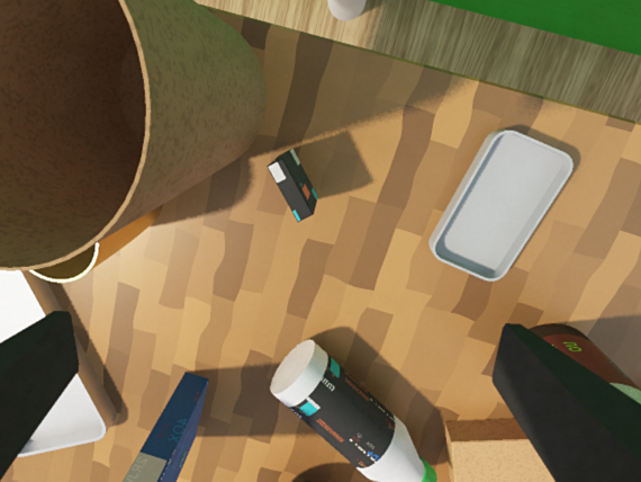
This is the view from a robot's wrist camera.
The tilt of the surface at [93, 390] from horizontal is 89°.
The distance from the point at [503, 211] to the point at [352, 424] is 19cm.
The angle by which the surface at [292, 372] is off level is 90°.
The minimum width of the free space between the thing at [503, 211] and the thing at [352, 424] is 12cm.
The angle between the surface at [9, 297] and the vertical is 90°.
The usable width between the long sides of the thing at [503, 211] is 5cm.
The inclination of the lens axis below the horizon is 70°.
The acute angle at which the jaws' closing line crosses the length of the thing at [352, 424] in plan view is 42°.
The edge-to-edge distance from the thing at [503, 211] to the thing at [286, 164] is 9cm.
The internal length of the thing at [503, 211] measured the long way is 10cm.
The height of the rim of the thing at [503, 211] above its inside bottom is 1cm.
